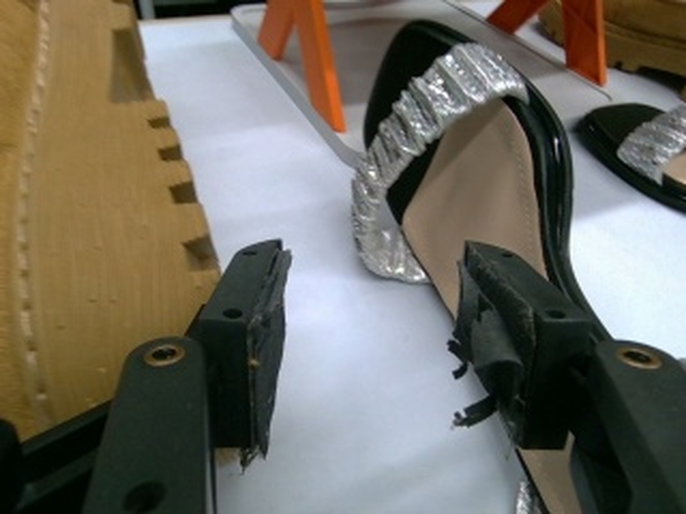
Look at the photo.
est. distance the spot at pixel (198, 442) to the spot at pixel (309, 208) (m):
0.202
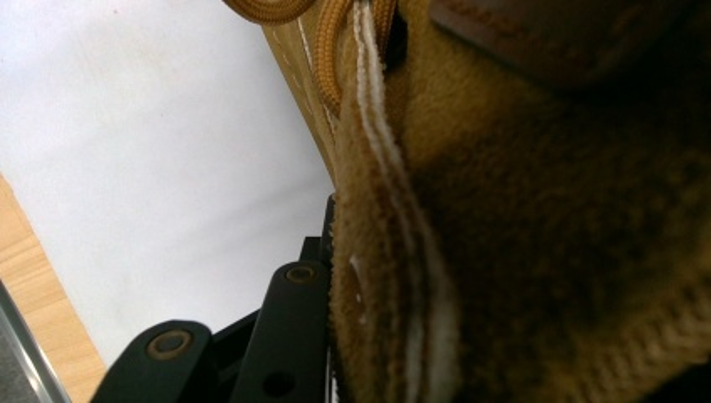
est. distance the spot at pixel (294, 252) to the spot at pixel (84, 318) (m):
0.117
